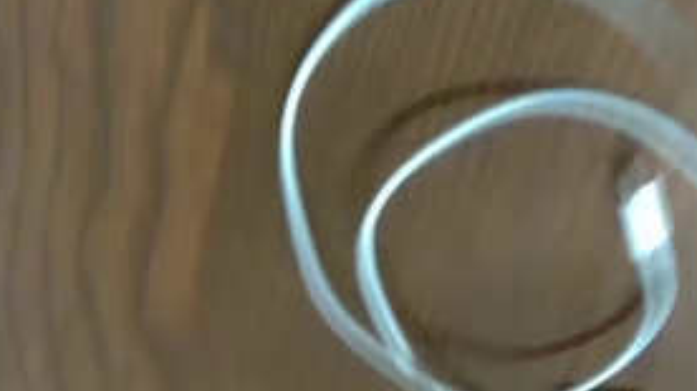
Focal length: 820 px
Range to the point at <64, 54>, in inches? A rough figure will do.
roughly 11 in
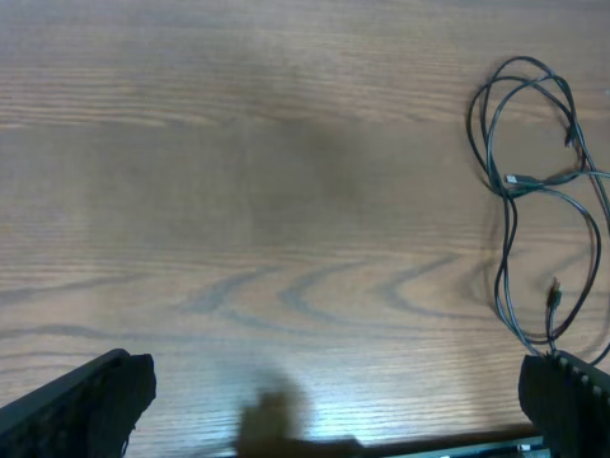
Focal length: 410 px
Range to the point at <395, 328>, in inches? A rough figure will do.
roughly 18 in
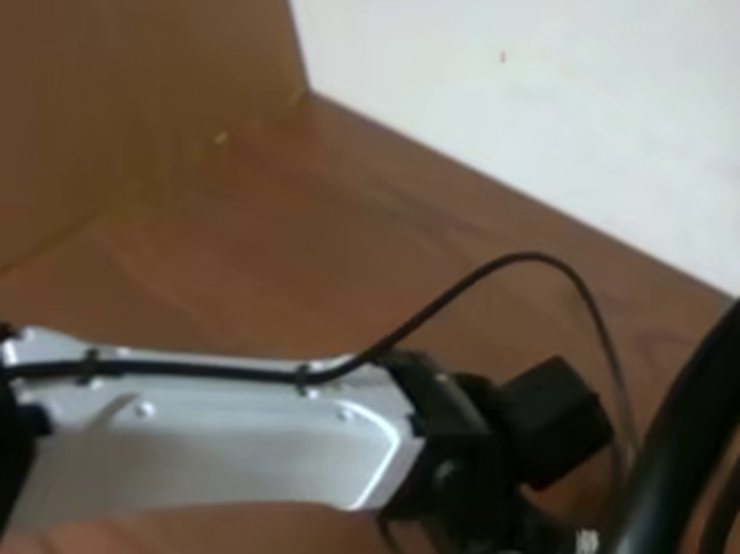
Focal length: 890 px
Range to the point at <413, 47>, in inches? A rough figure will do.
roughly 40 in
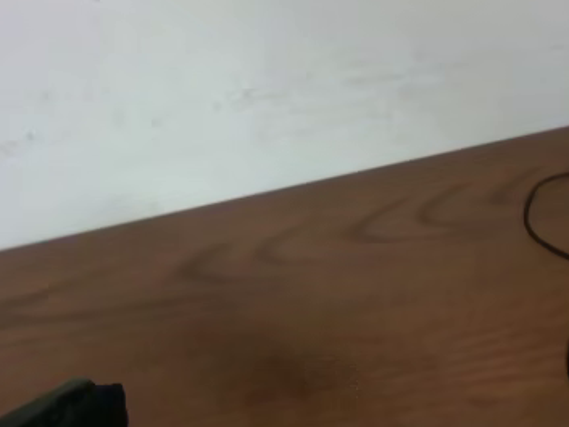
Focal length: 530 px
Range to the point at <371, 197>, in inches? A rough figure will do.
roughly 27 in
